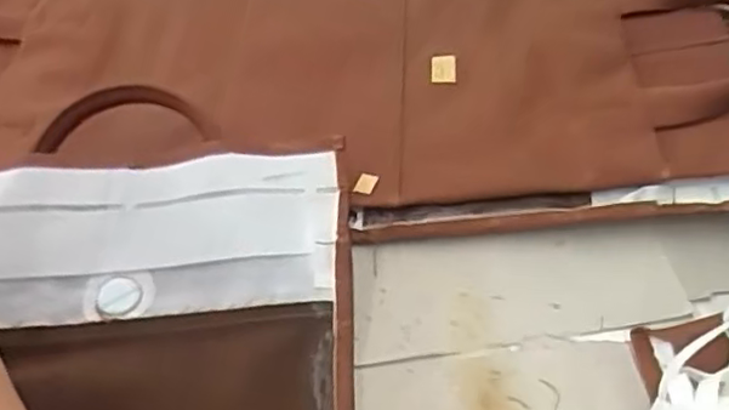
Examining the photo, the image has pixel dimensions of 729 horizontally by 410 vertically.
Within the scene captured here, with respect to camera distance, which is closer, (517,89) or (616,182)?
(616,182)

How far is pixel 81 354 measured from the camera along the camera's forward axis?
0.37 metres

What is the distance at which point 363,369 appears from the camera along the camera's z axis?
360mm

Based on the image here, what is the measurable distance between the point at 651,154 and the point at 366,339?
7.22 inches

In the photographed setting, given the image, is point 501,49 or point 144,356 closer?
point 144,356

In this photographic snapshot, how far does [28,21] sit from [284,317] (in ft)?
1.03

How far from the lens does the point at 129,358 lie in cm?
36.6

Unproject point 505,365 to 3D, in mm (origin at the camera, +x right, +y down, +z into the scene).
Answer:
(67, 77, 354)

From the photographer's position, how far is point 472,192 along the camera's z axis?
406mm

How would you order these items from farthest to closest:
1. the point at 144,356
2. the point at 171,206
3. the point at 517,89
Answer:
the point at 517,89, the point at 171,206, the point at 144,356

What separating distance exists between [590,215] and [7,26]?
41.1 centimetres

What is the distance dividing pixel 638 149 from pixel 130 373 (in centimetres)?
28.4

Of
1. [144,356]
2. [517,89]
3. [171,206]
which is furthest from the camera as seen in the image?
[517,89]

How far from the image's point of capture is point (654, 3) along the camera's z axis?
492 mm

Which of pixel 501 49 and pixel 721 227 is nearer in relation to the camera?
pixel 721 227

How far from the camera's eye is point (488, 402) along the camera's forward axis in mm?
342

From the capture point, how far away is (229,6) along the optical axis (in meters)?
0.55

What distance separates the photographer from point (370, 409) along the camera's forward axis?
0.34m

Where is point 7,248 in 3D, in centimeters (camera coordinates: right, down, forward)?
(-18.2, 2.2, 40.4)

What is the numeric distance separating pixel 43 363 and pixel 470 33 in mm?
314

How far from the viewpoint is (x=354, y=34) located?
1.668 ft

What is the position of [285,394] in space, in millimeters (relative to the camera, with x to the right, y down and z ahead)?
(-35, 87, 346)

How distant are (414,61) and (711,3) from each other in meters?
0.20
